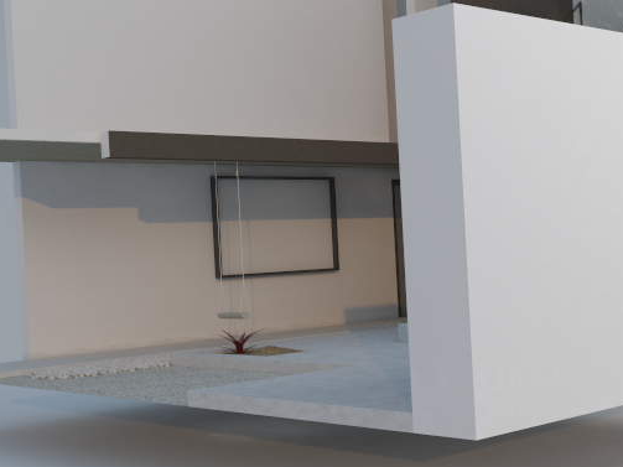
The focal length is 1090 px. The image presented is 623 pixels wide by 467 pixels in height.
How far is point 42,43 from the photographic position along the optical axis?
12672 millimetres

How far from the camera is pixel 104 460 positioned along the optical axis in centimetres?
971

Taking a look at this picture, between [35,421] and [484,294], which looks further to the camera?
[35,421]

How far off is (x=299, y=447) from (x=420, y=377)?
372cm

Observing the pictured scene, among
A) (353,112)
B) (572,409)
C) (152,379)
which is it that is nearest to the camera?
(572,409)

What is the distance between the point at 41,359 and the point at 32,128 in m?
2.56

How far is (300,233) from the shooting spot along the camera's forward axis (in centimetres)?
1480

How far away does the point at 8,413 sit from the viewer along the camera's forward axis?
13379mm

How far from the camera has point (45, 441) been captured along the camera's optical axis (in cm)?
1099

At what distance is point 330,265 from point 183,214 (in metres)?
2.39

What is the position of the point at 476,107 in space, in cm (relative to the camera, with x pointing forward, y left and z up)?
(594, -90, 69)

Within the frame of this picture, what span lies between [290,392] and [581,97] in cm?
280

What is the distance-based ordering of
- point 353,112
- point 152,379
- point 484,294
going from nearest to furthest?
point 484,294
point 152,379
point 353,112

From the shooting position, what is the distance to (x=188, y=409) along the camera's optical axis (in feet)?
41.5

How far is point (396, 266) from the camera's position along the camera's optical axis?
16.0 metres

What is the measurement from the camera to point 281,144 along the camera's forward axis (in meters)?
12.2

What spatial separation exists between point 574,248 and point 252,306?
27.0 feet

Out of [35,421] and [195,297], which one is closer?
[35,421]

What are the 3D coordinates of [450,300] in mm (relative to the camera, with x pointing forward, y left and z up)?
(5937, -758, -366)

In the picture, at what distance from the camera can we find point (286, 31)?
1485 cm

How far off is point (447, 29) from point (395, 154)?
7.42m

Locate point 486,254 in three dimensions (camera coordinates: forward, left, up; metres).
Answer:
(5.93, -0.96, -0.11)

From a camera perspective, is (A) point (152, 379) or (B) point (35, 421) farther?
(B) point (35, 421)
